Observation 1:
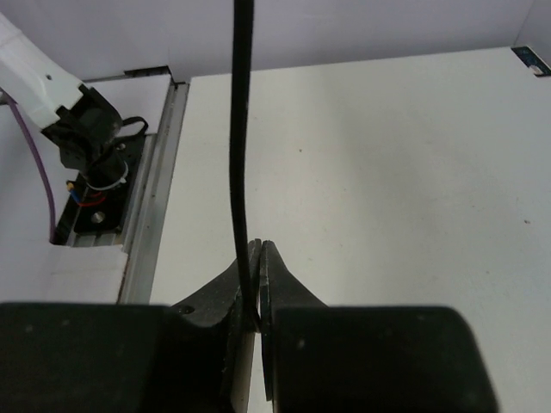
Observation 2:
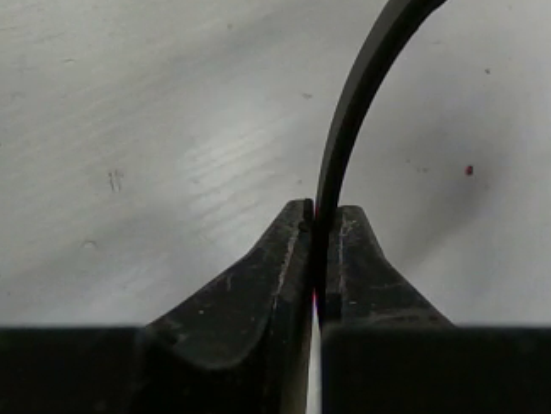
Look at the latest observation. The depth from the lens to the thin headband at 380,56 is 11 centimetres.
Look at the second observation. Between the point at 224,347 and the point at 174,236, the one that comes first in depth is the point at 224,347.
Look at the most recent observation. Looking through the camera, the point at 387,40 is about 11 centimetres away.
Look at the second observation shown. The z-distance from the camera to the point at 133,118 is 20 centimetres.
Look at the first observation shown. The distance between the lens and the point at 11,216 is 52 centimetres.
